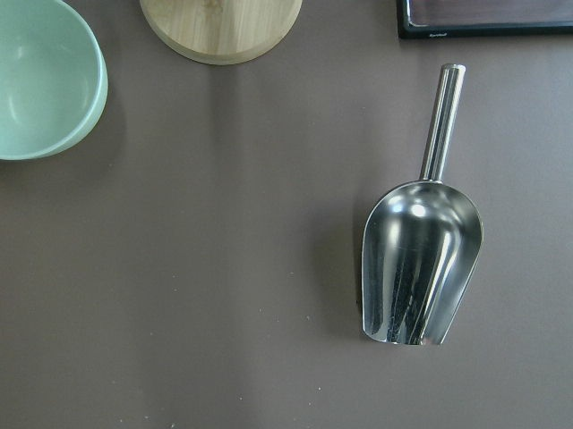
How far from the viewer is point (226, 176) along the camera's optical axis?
372 mm

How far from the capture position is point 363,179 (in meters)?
0.37

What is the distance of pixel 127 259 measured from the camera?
1.208ft

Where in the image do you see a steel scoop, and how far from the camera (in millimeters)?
(420, 269), 351 millimeters

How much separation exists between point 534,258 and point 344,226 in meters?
0.17

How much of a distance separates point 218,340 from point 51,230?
0.585ft

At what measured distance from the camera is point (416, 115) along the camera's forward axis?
0.38 metres

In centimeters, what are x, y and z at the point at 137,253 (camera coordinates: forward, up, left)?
(36.9, -3.6, 13.4)

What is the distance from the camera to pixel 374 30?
1.243 feet

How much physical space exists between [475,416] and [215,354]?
23.9cm

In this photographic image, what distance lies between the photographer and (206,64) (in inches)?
14.78

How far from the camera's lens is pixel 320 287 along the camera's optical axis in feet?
1.21

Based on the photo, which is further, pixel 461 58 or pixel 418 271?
pixel 461 58

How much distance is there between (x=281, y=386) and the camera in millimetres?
367

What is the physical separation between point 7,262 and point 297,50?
0.32 m

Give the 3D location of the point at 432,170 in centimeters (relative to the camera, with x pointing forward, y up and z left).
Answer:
(32.8, 3.4, -11.5)
